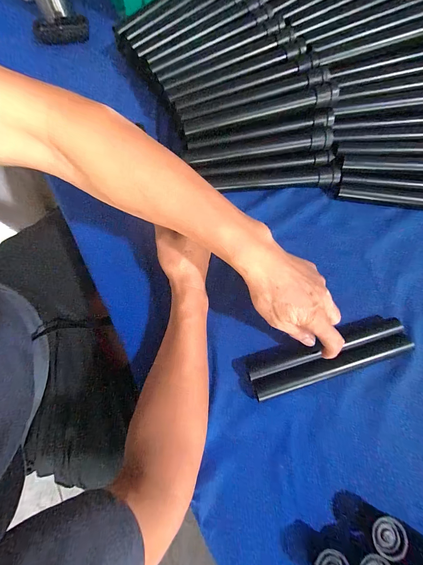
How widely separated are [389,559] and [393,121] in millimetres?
585

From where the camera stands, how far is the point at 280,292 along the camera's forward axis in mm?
264

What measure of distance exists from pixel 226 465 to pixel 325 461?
0.120m

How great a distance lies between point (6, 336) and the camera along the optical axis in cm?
29.2

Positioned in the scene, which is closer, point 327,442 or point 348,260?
point 327,442

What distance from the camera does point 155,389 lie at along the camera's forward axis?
0.958 ft

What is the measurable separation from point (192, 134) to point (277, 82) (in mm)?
165

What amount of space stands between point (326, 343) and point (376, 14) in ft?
1.889

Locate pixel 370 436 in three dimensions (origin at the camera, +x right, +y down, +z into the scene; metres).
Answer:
(0.198, 0.191, 0.315)

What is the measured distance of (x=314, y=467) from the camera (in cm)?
30.6

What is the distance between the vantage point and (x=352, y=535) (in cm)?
27.6

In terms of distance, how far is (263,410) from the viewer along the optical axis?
33.3 cm

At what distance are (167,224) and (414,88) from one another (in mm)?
482

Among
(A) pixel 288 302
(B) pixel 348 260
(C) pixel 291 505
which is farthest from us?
(B) pixel 348 260

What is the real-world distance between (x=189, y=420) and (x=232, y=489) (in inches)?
4.47

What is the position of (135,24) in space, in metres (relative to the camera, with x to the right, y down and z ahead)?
(-0.142, -0.479, 0.470)

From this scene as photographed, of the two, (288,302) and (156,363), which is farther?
(156,363)

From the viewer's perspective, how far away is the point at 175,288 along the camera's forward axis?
31.8 cm

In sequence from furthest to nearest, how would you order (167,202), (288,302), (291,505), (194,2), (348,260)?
(194,2), (348,260), (291,505), (288,302), (167,202)

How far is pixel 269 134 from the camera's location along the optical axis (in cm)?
42.0

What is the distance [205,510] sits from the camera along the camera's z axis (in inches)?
11.50

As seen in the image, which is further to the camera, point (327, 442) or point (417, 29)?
point (417, 29)

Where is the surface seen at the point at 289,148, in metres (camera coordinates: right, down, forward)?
(0.129, -0.222, 0.419)
